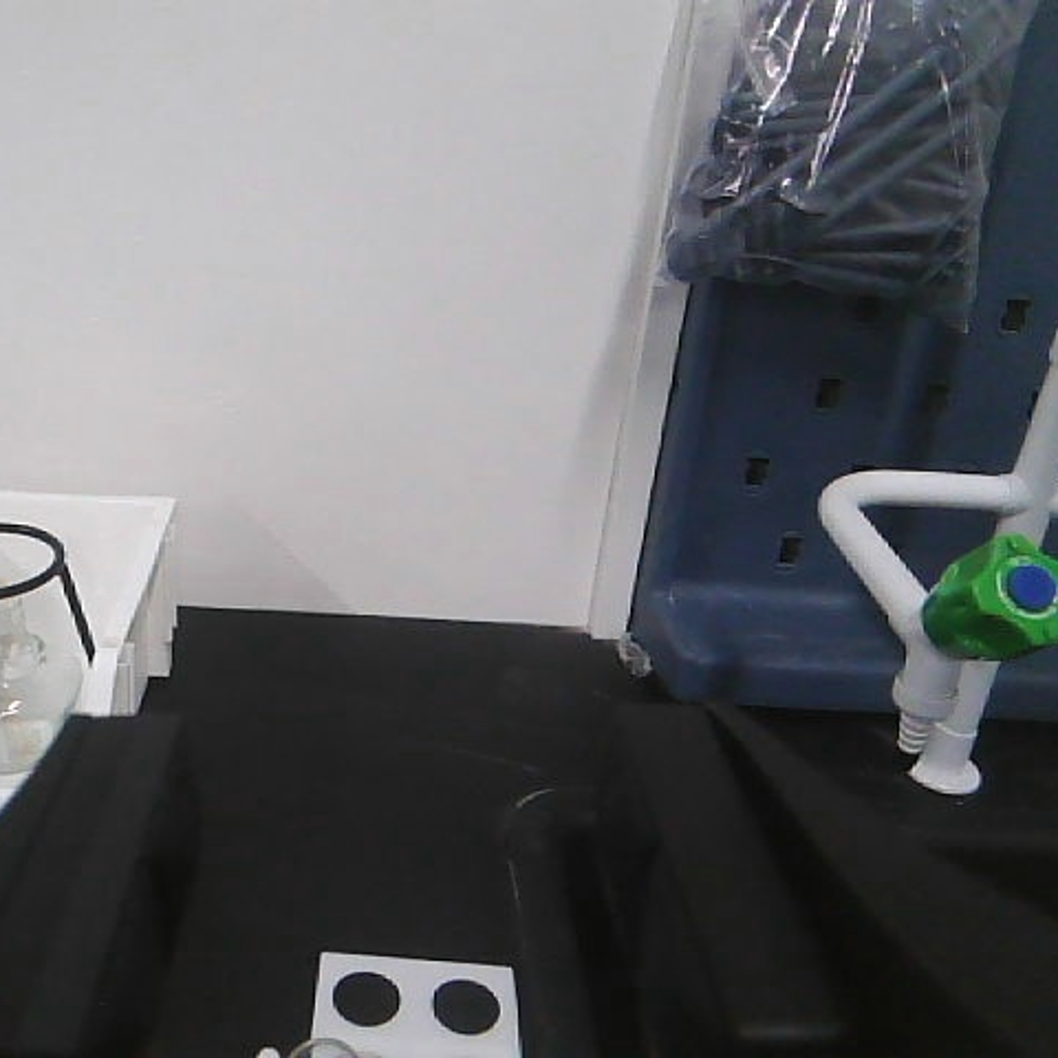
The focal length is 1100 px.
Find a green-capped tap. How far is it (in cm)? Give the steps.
Pixel: (999, 605)
Endpoints: (973, 658), (1037, 550)
Size in pixels = √((1037 − 973)² + (658 − 550)²) = 126 px
Real size ≈ 4.5 cm
Distance from the camera = focal length × real size ÷ size in pixels = 1100 × 4.5 ÷ 126 = 39.3 cm
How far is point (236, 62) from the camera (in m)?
0.632
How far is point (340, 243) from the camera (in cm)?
67.5
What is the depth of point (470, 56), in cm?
63.1
